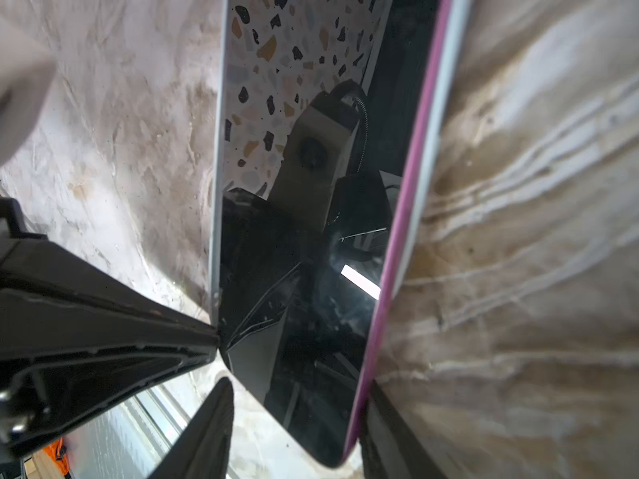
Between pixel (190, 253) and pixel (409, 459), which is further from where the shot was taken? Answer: Pixel (190, 253)
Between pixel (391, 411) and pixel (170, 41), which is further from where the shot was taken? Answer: Pixel (170, 41)
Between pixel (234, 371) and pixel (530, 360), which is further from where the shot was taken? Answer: Pixel (234, 371)
